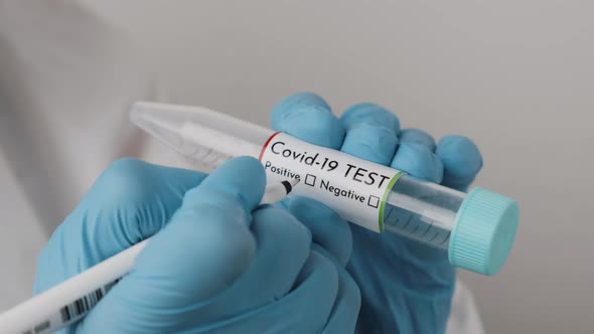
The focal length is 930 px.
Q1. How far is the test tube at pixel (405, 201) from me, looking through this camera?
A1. 26.8 cm

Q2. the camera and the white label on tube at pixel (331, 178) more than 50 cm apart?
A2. No

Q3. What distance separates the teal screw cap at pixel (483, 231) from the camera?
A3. 24.9 cm

